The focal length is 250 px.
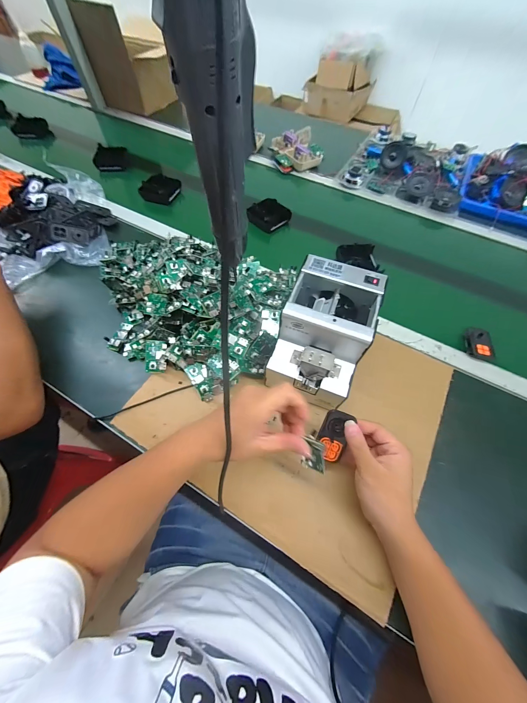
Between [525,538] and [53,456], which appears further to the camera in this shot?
[53,456]

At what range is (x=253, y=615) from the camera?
1.018ft

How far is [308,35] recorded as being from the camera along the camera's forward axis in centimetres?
184.1

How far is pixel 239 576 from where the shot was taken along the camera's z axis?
384mm

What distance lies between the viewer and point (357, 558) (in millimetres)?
325

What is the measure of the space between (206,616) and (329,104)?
2346 millimetres

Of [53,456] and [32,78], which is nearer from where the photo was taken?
[53,456]

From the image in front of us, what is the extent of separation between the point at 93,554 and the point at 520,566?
1.770ft

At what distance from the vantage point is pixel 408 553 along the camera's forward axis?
0.274 meters

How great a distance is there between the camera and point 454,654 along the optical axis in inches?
9.49

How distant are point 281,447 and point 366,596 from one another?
222mm

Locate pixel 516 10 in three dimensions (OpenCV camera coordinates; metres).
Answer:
(1.334, -1.797, 1.345)

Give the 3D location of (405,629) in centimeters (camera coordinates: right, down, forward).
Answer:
(16.0, 31.4, 28.8)

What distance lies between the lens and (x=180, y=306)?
1.414 ft

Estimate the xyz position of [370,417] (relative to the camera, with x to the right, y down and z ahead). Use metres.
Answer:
(0.175, 0.108, 0.419)

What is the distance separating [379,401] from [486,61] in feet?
7.828

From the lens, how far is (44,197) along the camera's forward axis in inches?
23.94

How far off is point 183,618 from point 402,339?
541 mm

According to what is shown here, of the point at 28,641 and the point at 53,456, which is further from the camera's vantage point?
the point at 53,456

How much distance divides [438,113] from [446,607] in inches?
102.63

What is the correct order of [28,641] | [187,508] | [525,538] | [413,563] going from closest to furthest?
[28,641], [413,563], [525,538], [187,508]

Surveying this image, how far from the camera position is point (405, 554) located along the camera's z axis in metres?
0.276

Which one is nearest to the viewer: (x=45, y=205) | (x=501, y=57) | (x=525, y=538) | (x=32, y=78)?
(x=525, y=538)
